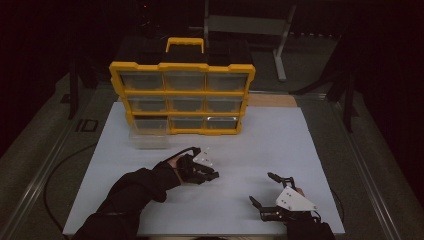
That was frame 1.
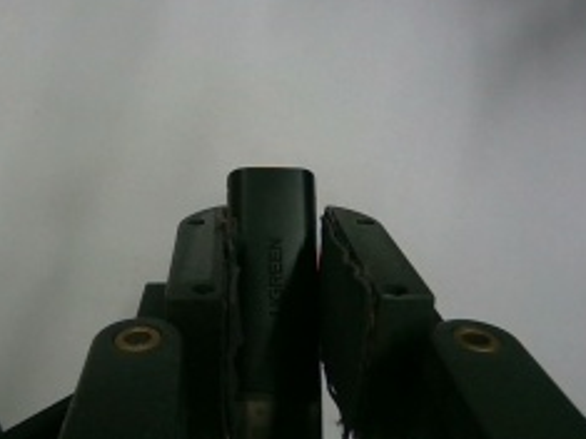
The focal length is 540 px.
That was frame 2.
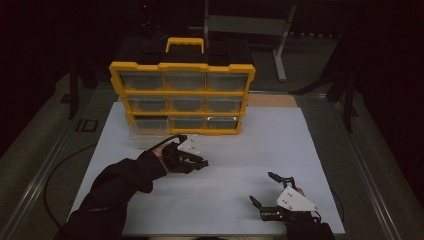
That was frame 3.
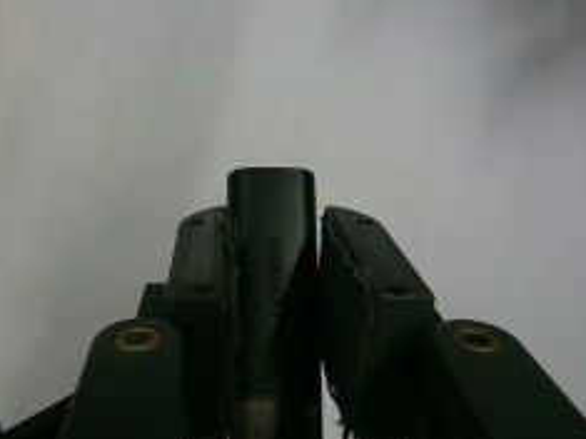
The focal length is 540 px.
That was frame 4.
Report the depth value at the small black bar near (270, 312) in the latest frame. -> around 8.7 cm
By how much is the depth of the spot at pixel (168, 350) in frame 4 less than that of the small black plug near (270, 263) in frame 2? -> 2.2 cm
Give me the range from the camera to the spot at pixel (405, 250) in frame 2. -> around 16.3 cm
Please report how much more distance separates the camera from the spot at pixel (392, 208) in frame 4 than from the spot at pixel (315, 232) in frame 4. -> around 12.2 cm
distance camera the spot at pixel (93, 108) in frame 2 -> around 17.2 cm
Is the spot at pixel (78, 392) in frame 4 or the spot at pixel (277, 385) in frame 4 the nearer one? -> the spot at pixel (78, 392) in frame 4
